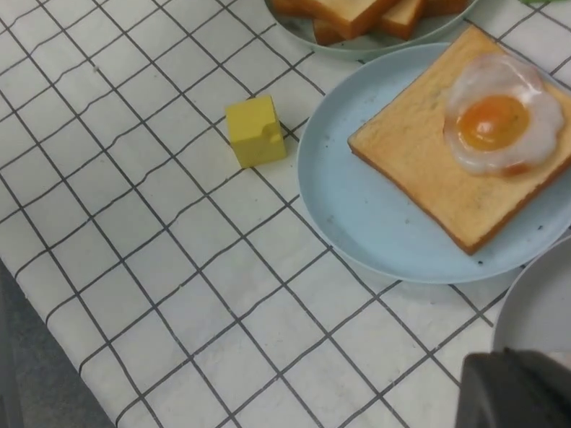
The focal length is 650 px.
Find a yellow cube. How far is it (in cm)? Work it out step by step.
Position in the image: (257, 129)
Edges: (246, 100), (263, 164)
Size in the image = √((263 - 246)² + (164 - 100)²) = 66 px
Physical size ≈ 4.8 cm
Distance = focal length · physical size / size in the image = 650 · 4.8 / 66 = 47.3 cm
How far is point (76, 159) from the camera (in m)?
0.533
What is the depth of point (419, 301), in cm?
41.3
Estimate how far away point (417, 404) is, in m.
0.386
